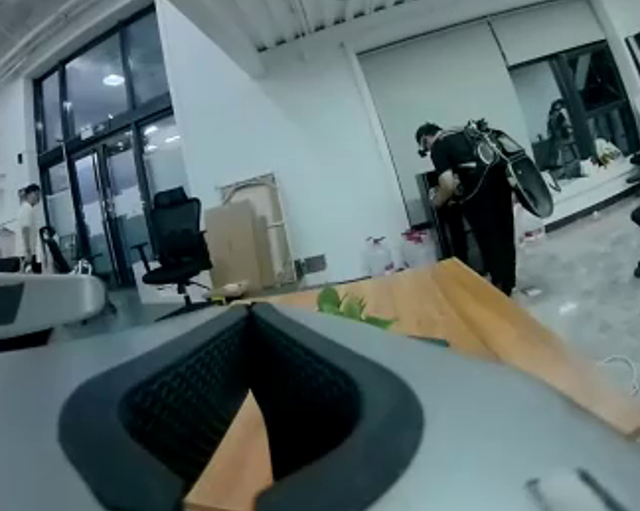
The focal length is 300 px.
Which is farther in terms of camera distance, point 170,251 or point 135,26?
point 135,26

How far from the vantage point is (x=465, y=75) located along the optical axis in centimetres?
298.0

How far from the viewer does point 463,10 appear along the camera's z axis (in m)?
2.60

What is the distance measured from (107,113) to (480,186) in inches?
197.19

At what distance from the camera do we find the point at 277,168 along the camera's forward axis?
3221mm

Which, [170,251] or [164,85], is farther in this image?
[164,85]

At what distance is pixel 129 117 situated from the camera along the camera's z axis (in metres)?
3.45

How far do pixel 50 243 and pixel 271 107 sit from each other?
305.7cm

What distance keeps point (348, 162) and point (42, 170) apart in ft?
18.18

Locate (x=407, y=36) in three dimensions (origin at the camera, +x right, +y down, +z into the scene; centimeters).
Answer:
(113.4, -239.8, 281.2)

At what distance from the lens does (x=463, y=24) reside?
2.81 m

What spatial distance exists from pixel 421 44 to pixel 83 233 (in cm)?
575.5

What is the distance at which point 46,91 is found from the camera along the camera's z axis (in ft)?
11.74

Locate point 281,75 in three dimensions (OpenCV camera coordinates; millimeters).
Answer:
(-385, -2021, 2949)

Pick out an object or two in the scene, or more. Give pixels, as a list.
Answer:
- flower [346,302]

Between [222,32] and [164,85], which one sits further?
[164,85]

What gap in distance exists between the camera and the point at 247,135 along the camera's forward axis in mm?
3149

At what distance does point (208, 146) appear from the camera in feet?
10.53
